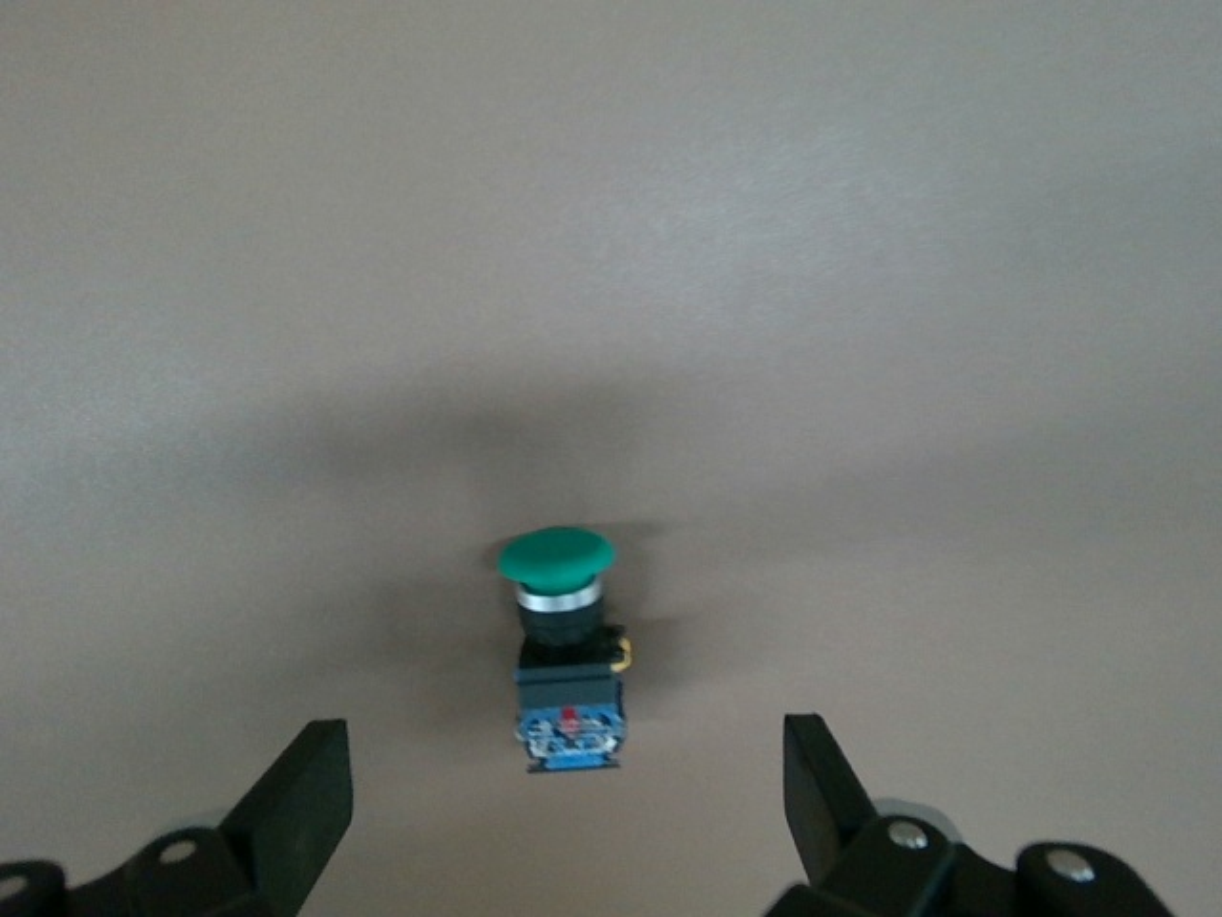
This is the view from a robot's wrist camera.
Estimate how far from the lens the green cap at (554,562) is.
24.0 cm.
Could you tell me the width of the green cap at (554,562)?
3.7 cm.
